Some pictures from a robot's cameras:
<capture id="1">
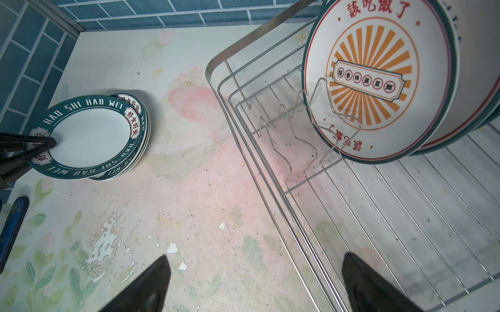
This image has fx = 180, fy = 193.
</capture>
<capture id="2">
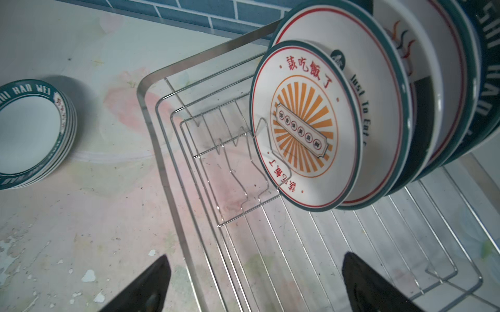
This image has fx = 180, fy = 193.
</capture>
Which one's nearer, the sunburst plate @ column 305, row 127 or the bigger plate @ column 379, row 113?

the bigger plate

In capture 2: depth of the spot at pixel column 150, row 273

3.2in

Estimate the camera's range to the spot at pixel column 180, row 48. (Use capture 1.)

16.5in

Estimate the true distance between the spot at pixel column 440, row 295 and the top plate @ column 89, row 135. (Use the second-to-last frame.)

25.9in

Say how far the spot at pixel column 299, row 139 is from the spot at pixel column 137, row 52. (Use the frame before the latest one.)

18.2in

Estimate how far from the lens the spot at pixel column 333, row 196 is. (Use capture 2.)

7.1in

